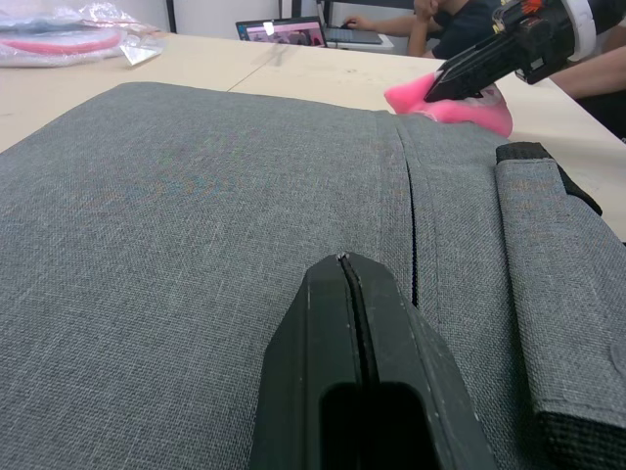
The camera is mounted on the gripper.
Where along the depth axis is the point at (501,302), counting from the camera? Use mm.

Its depth is about 100 millimeters.

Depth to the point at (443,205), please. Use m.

0.14 meters or so.

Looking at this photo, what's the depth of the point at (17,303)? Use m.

Approximately 0.10 meters.

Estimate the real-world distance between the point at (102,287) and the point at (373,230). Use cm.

Looks like 8 centimeters.

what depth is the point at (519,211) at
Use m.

Its depth is about 0.12 meters.

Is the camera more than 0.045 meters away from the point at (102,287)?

Yes.

